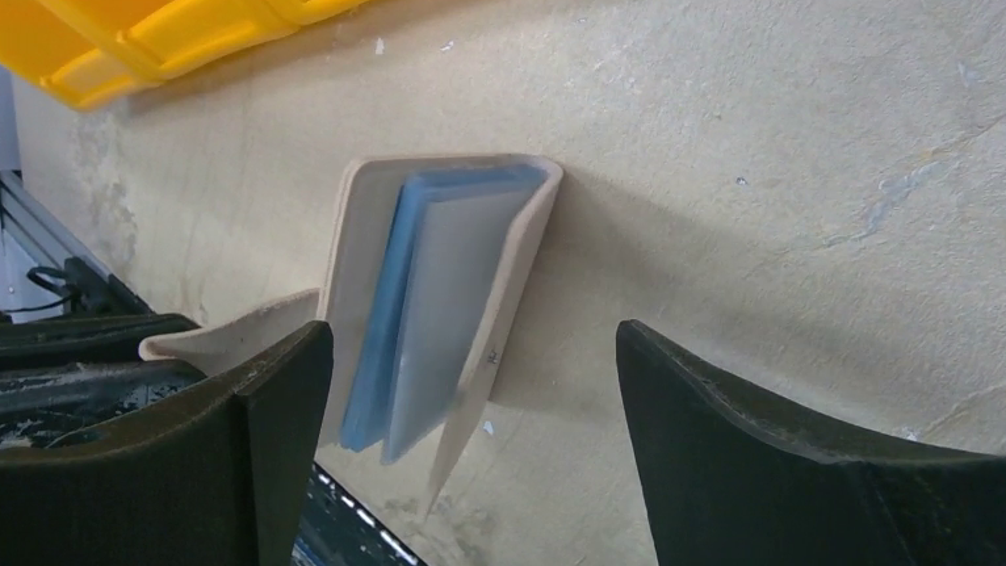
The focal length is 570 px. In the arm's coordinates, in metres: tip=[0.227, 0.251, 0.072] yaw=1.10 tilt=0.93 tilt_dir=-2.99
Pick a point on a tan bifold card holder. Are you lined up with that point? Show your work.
Tan bifold card holder: at (439, 277)
Going straight down, the gripper lands at: (587, 290)
Error right in the picture ≈ -0.020 m
Error up in the picture ≈ 0.011 m
Picture right, in the arm's axes = (cos(yaw), sin(yaw)) = (cos(1.10), sin(1.10)) = (0.454, 0.891)
Picture up, in the arm's axes = (-sin(yaw), cos(yaw)) = (-0.891, 0.454)
Move = error right × picture right + error up × picture up = -0.020 × (0.454, 0.891) + 0.011 × (-0.891, 0.454) = (-0.019, -0.013) m
Target = tip + move = (0.227, 0.251) + (-0.019, -0.013) = (0.208, 0.238) m
Distance to move = √((-0.019)² + (-0.013)²) = 0.023 m
Lined up (within 0.02 m)? 0.023 ≥ 0.02, so no
